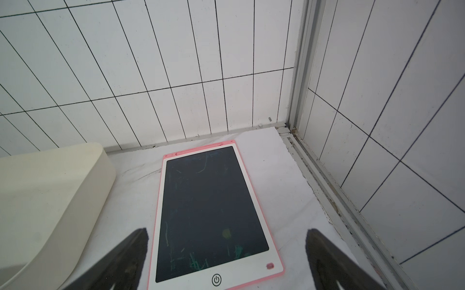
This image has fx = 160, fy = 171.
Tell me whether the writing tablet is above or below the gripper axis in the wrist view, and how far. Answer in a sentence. In the gripper's frame, the writing tablet sits relative to its pointing line, up or down, at 157mm down.
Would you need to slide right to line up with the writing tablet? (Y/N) N
